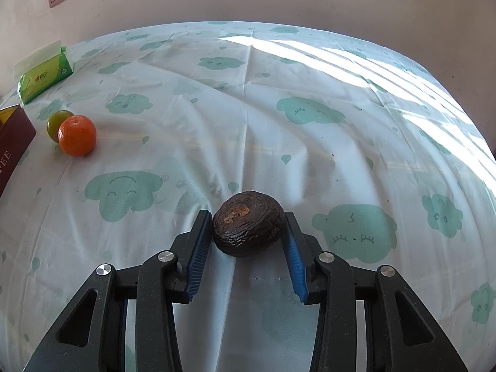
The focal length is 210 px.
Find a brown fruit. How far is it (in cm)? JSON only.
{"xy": [251, 219], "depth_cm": 10.1}
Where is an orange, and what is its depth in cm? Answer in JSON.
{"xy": [76, 131], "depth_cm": 14.1}
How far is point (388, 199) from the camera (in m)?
0.138
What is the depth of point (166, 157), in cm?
16.0
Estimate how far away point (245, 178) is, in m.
0.147
